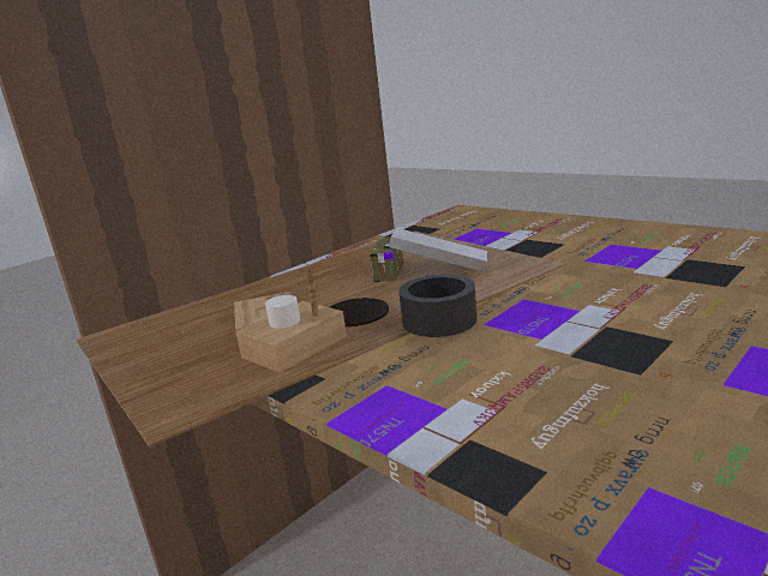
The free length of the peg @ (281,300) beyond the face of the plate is 2.9 centimeters.
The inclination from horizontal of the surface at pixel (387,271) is 90°.
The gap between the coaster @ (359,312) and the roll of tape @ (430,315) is 3.2 centimeters.
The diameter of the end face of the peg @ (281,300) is 4.0 centimeters.
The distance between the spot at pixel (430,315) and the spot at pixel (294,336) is 16.9 centimeters.
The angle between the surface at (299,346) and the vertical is 0°.
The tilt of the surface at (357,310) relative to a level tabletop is 0°.
